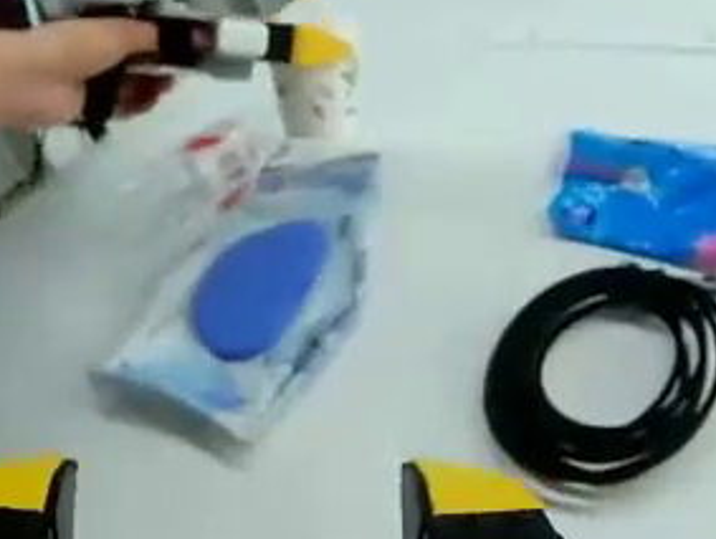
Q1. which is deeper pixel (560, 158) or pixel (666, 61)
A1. pixel (666, 61)

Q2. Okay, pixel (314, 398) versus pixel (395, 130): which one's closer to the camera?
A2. pixel (314, 398)

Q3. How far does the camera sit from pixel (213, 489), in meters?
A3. 0.225 m

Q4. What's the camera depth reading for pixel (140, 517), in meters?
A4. 0.218 m

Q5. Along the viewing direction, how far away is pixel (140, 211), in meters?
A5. 0.447 m

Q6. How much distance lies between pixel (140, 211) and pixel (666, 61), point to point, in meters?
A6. 0.500 m

